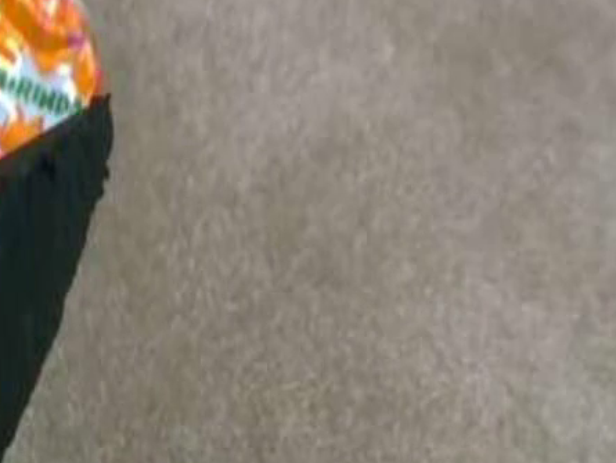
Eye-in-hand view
Operator: Camera distance of the spot at column 230, row 453 in m?
Robot: 0.322 m
Operator: Straight-line distance, the spot at column 410, row 219 to the spot at column 374, row 294 in m?
Robot: 0.053 m
Operator: What distance is there between the spot at column 231, row 43 and the spot at column 339, row 449 in m?
Robot: 0.204 m
Operator: Give me the depth of the spot at column 410, row 219. [m]
Robot: 0.424 m
Operator: The spot at column 400, row 107 — depth in m?
Robot: 0.462 m
Operator: I need the actual distance from the spot at column 400, row 107 to the spot at column 230, row 453, not the on-screen one. [m]
Robot: 0.222 m
